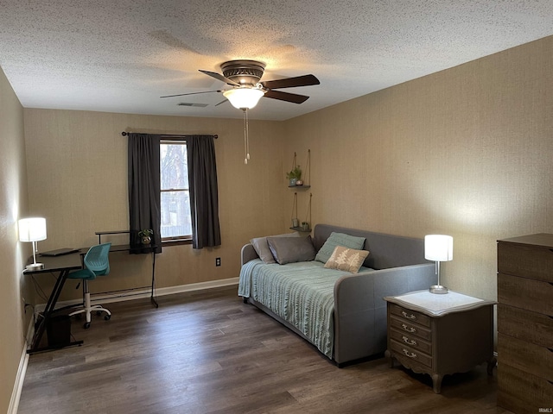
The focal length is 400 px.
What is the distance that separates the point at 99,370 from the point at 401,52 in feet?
11.7

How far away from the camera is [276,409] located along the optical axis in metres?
2.79

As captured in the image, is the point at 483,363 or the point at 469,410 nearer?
the point at 469,410

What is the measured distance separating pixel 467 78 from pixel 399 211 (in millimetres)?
1446

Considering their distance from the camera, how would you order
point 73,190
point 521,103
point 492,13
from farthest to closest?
1. point 73,190
2. point 521,103
3. point 492,13

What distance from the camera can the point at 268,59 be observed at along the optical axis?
314 cm

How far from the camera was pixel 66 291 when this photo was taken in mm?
5164

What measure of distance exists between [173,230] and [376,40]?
4.04 meters

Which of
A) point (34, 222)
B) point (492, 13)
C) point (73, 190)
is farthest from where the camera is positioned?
point (73, 190)

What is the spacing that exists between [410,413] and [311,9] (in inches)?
103

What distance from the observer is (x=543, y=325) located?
2461mm

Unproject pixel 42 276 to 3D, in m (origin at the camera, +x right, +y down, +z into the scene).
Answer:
(-2.87, 0.85, 4.97)

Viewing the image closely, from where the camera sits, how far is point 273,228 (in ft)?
21.4

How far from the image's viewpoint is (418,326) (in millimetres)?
3064

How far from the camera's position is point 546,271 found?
2428 mm

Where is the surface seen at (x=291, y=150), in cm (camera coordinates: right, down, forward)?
(23, -88, 629)

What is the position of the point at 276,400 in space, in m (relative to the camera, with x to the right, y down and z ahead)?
(0.00, 1.39, 2.91)

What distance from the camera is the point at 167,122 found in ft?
18.7

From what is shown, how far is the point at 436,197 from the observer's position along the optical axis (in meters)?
3.81

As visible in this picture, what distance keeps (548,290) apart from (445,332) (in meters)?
0.79

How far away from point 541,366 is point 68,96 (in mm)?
4786

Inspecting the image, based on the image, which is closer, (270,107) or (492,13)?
(492,13)
